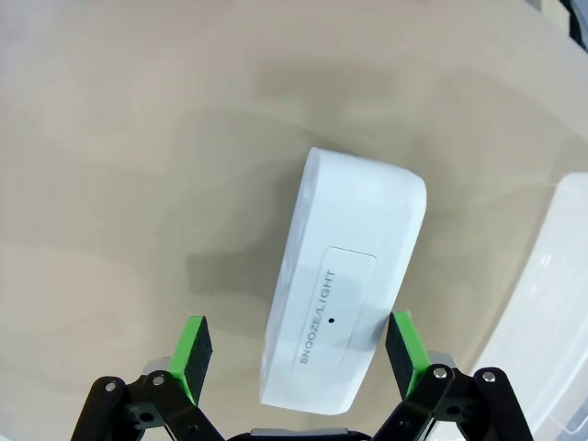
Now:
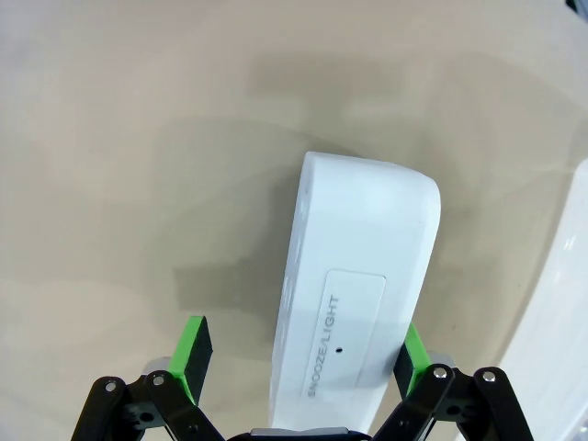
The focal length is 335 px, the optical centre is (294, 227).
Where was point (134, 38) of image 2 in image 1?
[163, 33]
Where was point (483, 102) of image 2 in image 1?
[474, 115]
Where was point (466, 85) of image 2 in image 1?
[459, 99]
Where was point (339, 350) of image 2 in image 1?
[331, 320]
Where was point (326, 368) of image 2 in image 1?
[319, 336]
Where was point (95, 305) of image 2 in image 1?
[103, 278]
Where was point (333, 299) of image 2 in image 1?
[329, 272]
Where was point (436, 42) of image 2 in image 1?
[435, 58]
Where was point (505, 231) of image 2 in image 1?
[488, 233]
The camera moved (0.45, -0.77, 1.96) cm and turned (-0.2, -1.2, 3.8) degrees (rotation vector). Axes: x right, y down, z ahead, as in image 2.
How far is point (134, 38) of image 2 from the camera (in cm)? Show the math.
Match in image 1: (163, 33)
Lens distortion: too large to triangulate
Estimated depth ≈ 14.4 cm
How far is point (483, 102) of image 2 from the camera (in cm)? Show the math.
Match in image 1: (474, 115)
Lens distortion: too large to triangulate
Estimated depth ≈ 16.7 cm
